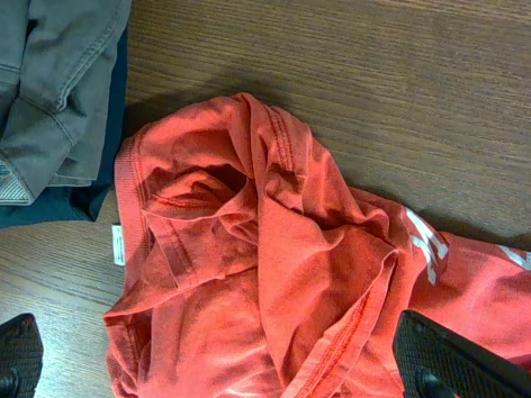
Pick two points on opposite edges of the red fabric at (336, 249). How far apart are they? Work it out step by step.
Physical span: about 27.6 cm
Edges: (126, 249), (509, 249)
Apparent span = 509 - 126 = 383 px
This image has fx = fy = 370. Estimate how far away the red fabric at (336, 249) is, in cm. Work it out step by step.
Distance from the camera = focal length * physical span / apparent span = 370 * 27.6 / 383 = 26.7 cm
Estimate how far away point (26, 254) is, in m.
0.31
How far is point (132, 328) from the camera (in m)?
0.28
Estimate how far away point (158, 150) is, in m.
0.26
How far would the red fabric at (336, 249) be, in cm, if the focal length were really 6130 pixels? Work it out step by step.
Distance from the camera = focal length * physical span / apparent span = 6130 * 27.6 / 383 = 441.7 cm
